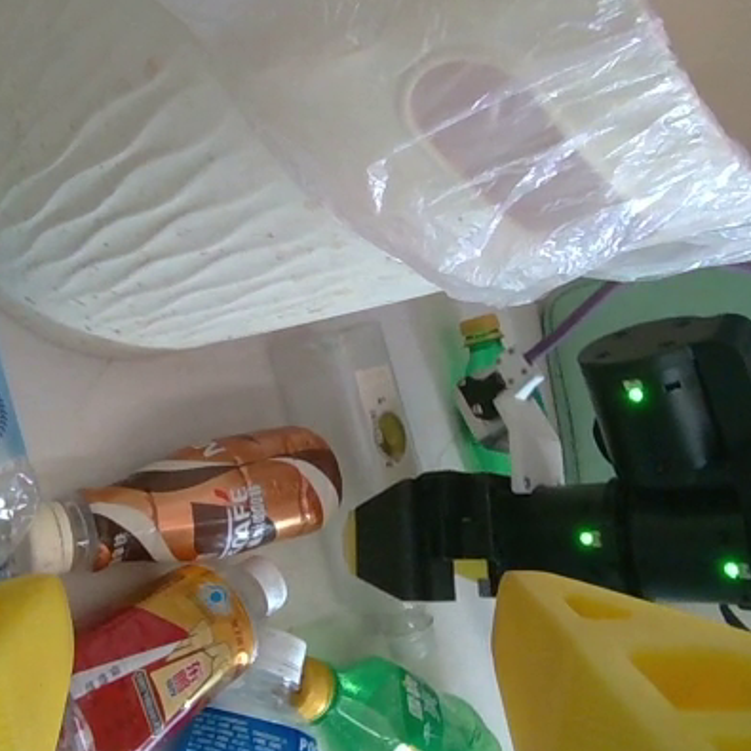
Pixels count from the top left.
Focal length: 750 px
Prompt: If you subtract the horizontal image position of the brown-labelled bottle located at (x=236, y=495) from that of the green bottle located at (x=392, y=732), measured from the left edge, is the result positive?
Response: yes

Prompt: A caption banner slides in from one edge of the photo. From which edge, bottom or top, must it come to cover the brown-labelled bottle located at (x=236, y=495) before the green bottle located at (x=392, y=732)?
Response: top

Prompt: Listing the brown-labelled bottle located at (x=236, y=495) and the green bottle located at (x=392, y=732) by position from left to right, someone accidentally reversed the order. Which ended up last, the brown-labelled bottle located at (x=236, y=495) or the green bottle located at (x=392, y=732)?
Response: the brown-labelled bottle

